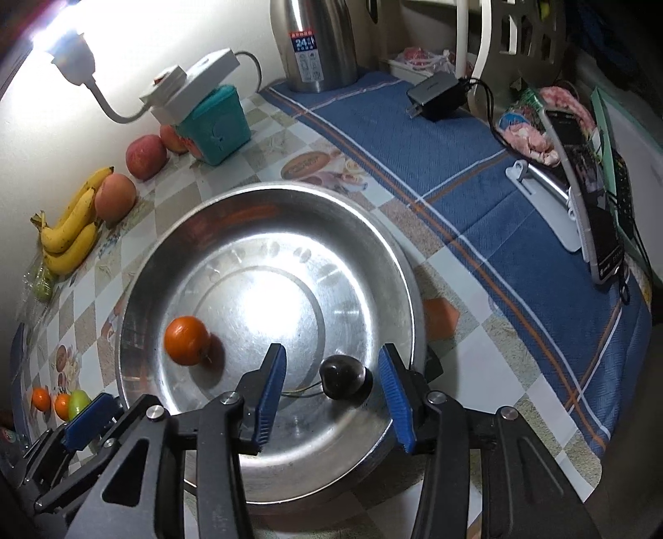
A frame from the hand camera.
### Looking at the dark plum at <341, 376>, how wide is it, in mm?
26 mm

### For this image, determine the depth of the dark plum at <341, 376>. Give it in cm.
13 cm

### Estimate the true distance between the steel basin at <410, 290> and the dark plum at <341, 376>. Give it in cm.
6 cm

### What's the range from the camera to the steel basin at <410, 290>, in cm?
13 cm

